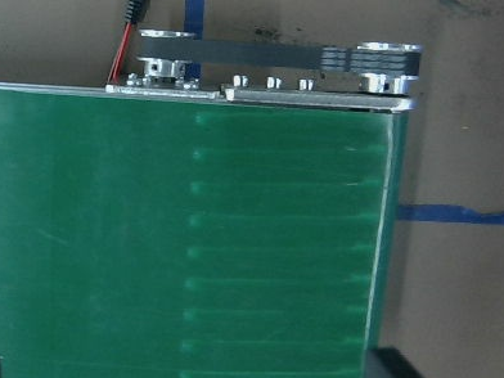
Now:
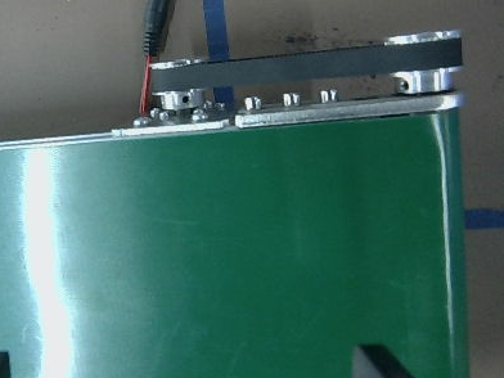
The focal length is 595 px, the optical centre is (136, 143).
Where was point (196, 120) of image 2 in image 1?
[187, 88]
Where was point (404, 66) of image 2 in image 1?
[374, 68]
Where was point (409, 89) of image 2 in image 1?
[372, 89]
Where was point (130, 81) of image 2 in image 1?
[105, 43]
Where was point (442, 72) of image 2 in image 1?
[403, 79]
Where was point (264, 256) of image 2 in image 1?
[228, 219]
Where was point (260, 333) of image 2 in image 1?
[212, 288]
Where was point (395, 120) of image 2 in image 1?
[358, 113]
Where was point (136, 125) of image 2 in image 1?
[130, 85]
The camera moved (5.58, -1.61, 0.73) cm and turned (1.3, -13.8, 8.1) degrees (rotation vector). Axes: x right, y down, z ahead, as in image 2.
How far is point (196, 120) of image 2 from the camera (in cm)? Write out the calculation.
In image 1: (187, 88)
Lens distortion: small
With the camera's turn undone = (187, 88) rotated by (-1.3, 13.8, -8.1) degrees = (329, 82)
Shift in x = 329 - 196 = 133 px
Pixels from centre = 329 - 136 = 193 px
Depth = (focal length * move right - pixels from centre * move ahead) / shift = (595 * 5.58 - 193 * 0.73) / 133 = (3320.1 - 140.89) / 133 = 3179.21 / 133 = 23.9 cm
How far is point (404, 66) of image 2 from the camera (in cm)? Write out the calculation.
In image 1: (374, 68)
Lens distortion: small
With the camera's turn undone = (374, 68) rotated by (-1.3, 13.8, -8.1) degrees = (545, 24)
Shift in x = 545 - 404 = 141 px
Pixels from centre = 545 - 136 = 409 px
Depth = (focal length * move right - pixels from centre * move ahead) / shift = (595 * 5.58 - 409 * 0.73) / 141 = (3320.1 - 298.57) / 141 = 3021.53 / 141 = 21.4 cm
